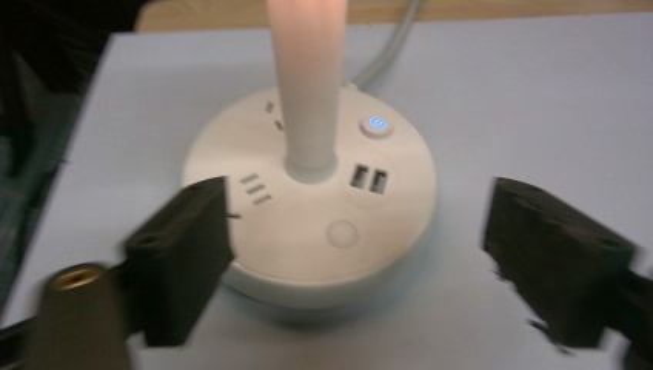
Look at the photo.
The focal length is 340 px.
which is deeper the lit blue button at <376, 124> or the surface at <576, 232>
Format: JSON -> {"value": "lit blue button at <376, 124>"}
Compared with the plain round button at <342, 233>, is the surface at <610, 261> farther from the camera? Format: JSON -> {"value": false}
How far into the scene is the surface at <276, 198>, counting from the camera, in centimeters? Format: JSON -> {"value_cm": 14.4}
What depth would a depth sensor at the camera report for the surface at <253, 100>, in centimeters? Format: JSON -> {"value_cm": 17.9}
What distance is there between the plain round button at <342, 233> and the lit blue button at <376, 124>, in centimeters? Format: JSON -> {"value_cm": 6.3}
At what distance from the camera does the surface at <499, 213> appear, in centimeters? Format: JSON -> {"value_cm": 8.8}
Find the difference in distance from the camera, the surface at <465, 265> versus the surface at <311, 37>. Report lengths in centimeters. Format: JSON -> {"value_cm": 6.4}
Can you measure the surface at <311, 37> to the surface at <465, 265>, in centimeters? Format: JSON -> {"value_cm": 12.5}
